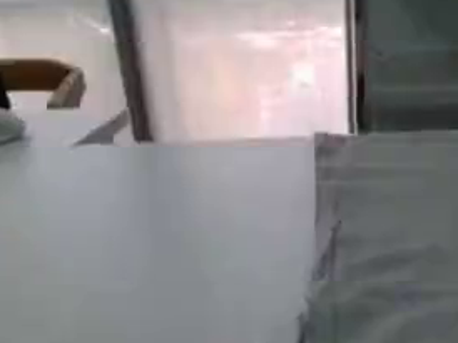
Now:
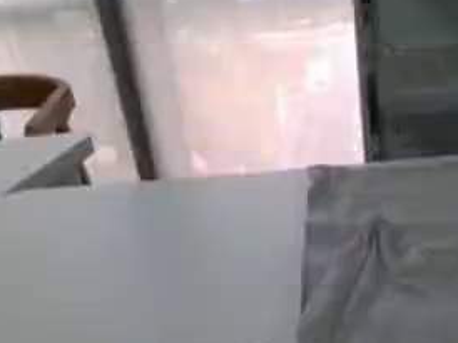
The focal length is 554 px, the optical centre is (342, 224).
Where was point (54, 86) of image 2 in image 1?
[67, 70]
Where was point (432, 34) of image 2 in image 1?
[412, 40]
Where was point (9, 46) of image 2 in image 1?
[13, 31]
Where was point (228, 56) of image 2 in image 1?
[225, 50]
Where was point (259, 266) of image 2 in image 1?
[285, 192]
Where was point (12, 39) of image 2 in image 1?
[22, 25]
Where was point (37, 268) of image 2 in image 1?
[122, 191]
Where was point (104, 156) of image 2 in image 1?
hidden
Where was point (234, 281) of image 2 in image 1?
[269, 199]
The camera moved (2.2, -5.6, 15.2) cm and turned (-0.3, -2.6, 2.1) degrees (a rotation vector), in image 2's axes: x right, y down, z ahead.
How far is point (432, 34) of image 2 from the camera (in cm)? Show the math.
In image 1: (412, 40)
Lens distortion: small
With the camera's turn undone = (412, 40) rotated by (0.3, 2.6, -2.1) degrees = (431, 33)
Disparity in x = 431 − 432 = -1 px, too small to triangulate
Depth by eye ≈ 133.3 cm
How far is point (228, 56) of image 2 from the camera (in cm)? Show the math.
In image 1: (225, 50)
Lens distortion: small
With the camera's turn undone = (225, 50) rotated by (0.3, 2.6, -2.1) degrees = (245, 52)
Disparity in x = 245 − 228 = 17 px
Pixels from centre = 245 − 342 = -97 px
Depth = (focal length × move right − pixels from centre × move ahead) / disparity = (554 × 2.2 − (-97) × 15.2) / 17 = (1218.8 − (-1474.4)) / 17 = 2693.2 / 17 = 158.4 cm
